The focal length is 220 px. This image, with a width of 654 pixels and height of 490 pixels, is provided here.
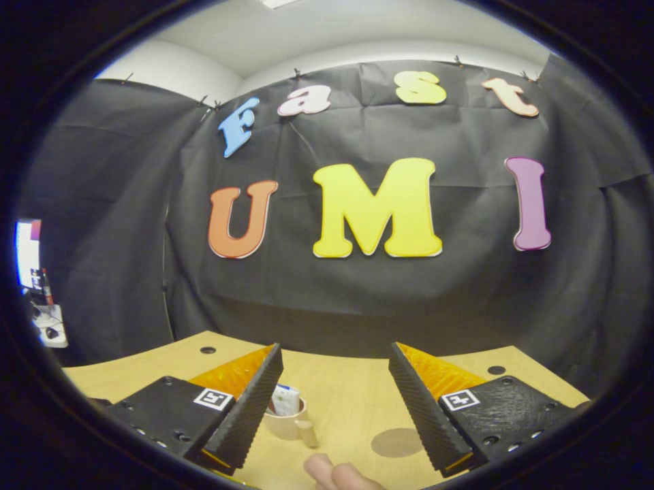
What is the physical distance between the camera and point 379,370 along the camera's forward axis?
49.4 cm

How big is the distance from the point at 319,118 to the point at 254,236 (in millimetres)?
588

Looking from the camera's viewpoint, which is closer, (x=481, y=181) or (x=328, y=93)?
(x=481, y=181)

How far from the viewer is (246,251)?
75.5cm

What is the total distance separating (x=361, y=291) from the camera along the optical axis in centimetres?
59.2

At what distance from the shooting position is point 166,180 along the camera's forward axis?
0.91 meters

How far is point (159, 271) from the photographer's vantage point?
82.8cm

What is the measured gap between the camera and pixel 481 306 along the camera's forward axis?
0.47m

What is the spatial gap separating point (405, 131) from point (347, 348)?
0.82 m

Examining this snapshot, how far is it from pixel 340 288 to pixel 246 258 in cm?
36.8

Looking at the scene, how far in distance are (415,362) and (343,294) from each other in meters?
0.50

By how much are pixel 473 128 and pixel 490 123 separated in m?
0.09

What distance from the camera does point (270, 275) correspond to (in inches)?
27.48

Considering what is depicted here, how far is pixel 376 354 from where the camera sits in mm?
567

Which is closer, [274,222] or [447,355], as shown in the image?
[447,355]

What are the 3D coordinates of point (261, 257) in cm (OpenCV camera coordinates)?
(-22.7, 4.8, 72.8)

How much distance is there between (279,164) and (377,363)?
0.86 m

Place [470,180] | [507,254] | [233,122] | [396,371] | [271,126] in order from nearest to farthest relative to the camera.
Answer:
1. [396,371]
2. [507,254]
3. [470,180]
4. [271,126]
5. [233,122]

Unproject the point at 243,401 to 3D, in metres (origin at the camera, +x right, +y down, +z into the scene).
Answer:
(-0.039, 0.079, 0.067)

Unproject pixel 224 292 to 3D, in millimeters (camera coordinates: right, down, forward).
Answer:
(-386, 198, 736)

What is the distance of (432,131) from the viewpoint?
1.883 feet

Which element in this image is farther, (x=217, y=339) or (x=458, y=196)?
(x=217, y=339)

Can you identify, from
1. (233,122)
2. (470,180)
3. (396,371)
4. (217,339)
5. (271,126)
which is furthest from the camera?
(233,122)
